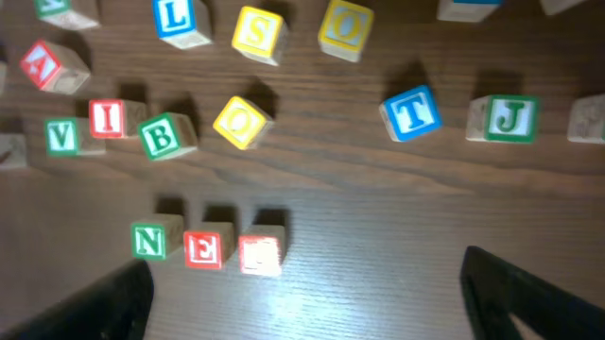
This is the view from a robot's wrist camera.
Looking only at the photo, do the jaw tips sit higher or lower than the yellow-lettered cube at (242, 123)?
lower

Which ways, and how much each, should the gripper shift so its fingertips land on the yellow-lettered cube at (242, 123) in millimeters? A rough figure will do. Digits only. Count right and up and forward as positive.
-43, +8, +147

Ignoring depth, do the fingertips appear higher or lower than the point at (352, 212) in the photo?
lower

